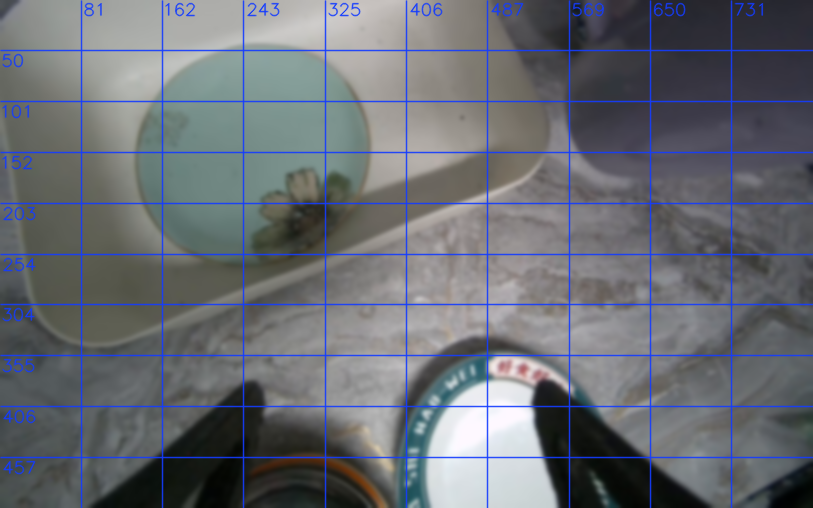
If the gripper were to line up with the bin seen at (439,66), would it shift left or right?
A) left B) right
B
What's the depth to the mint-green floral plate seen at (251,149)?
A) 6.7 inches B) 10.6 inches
B
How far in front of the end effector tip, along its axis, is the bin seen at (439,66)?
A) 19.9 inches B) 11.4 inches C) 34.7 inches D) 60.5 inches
B
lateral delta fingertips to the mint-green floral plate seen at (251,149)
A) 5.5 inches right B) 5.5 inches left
B
